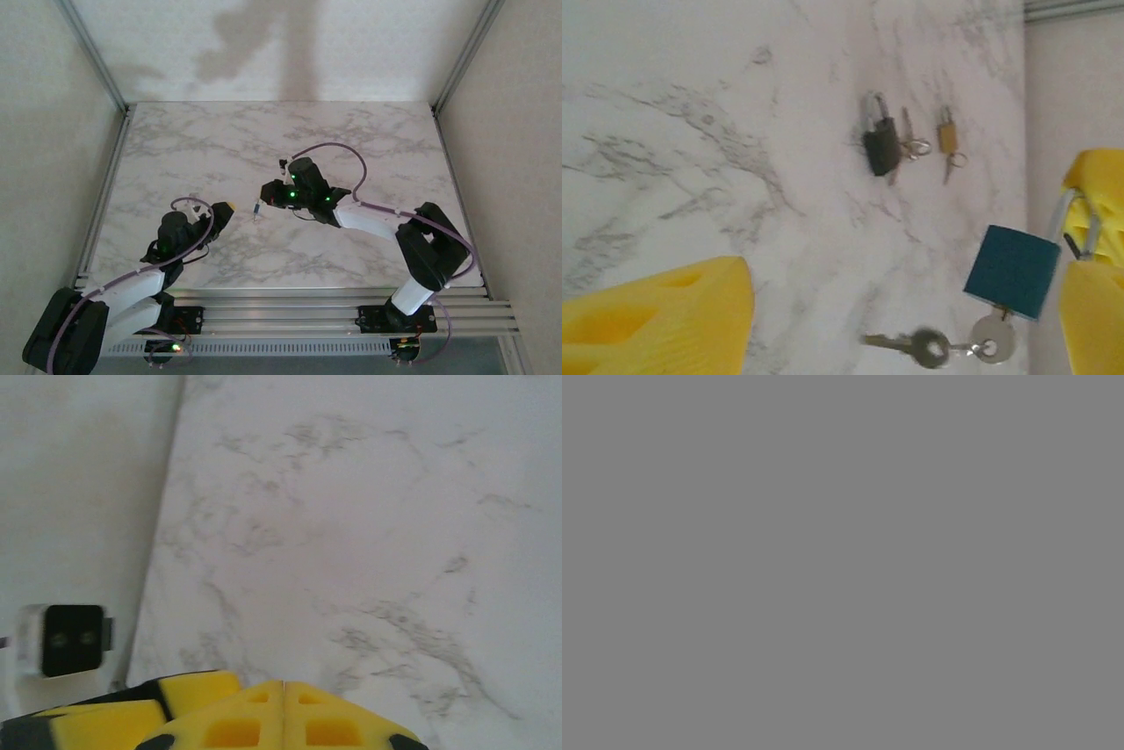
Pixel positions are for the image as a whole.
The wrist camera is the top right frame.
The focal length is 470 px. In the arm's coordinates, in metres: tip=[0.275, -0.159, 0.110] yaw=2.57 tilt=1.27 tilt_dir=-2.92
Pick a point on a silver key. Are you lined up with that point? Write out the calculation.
Silver key: pixel (995, 338)
Where the gripper would land, going straight down: (593, 268)
Gap right in the image ≈ 0.062 m
Gap up in the image ≈ -0.020 m
Image right, in the arm's axes = (cos(yaw), sin(yaw)) = (cos(2.57), sin(2.57)) = (-0.841, 0.541)
Image up, in the arm's axes = (-sin(yaw), cos(yaw)) = (-0.541, -0.841)
Move = gap right · image right + gap up · image up = 0.062 · (-0.841, 0.541) + (-0.020) · (-0.541, -0.841) = (-0.041, 0.050) m
New position = tip + move = (0.275, -0.159) + (-0.041, 0.050) = (0.234, -0.109) m
Length of the move = √((-0.041)² + 0.050²) = 0.065 m
Lined up (within 0.02 m)? 0.065 ≥ 0.02, so no
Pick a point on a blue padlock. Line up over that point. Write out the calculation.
Blue padlock: pixel (1013, 269)
Where the gripper would land, going straight down: (593, 268)
Gap right in the image ≈ 0.064 m
Gap up in the image ≈ 0.001 m
Image right, in the arm's axes = (cos(yaw), sin(yaw)) = (cos(2.57), sin(2.57)) = (-0.841, 0.541)
Image up, in the arm's axes = (-sin(yaw), cos(yaw)) = (-0.541, -0.841)
Move = gap right · image right + gap up · image up = 0.064 · (-0.841, 0.541) + 0.001 · (-0.541, -0.841) = (-0.054, 0.034) m
New position = tip + move = (0.275, -0.159) + (-0.054, 0.034) = (0.221, -0.125) m
Length of the move = √((-0.054)² + 0.034²) = 0.064 m
Lined up before moving (within 0.02 m)? 0.064 ≥ 0.02, so no
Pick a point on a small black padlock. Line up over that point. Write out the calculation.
Small black padlock: pixel (880, 143)
Where the gripper would land, going straight down: (593, 268)
Gap right in the image ≈ 0.156 m
Gap up in the image ≈ 0.070 m
Image right, in the arm's axes = (cos(yaw), sin(yaw)) = (cos(2.57), sin(2.57)) = (-0.841, 0.541)
Image up, in the arm's axes = (-sin(yaw), cos(yaw)) = (-0.541, -0.841)
Move = gap right · image right + gap up · image up = 0.156 · (-0.841, 0.541) + 0.070 · (-0.541, -0.841) = (-0.169, 0.026) m
New position = tip + move = (0.275, -0.159) + (-0.169, 0.026) = (0.106, -0.133) m
Length of the move = √((-0.169)² + 0.026²) = 0.171 m
Lined up before moving (within 0.02 m)? 0.171 ≥ 0.02, so no
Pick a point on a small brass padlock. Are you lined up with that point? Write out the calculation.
Small brass padlock: pixel (946, 131)
Where the gripper would land, going straight down: (593, 268)
Gap right in the image ≈ 0.287 m
Gap up in the image ≈ 0.108 m
Image right, in the arm's axes = (cos(yaw), sin(yaw)) = (cos(2.57), sin(2.57)) = (-0.841, 0.541)
Image up, in the arm's axes = (-sin(yaw), cos(yaw)) = (-0.541, -0.841)
Move = gap right · image right + gap up · image up = 0.287 · (-0.841, 0.541) + 0.108 · (-0.541, -0.841) = (-0.300, 0.064) m
New position = tip + move = (0.275, -0.159) + (-0.300, 0.064) = (-0.025, -0.095) m
Length of the move = √((-0.300)² + 0.064²) = 0.307 m
Lined up (within 0.02 m)? 0.307 ≥ 0.02, so no
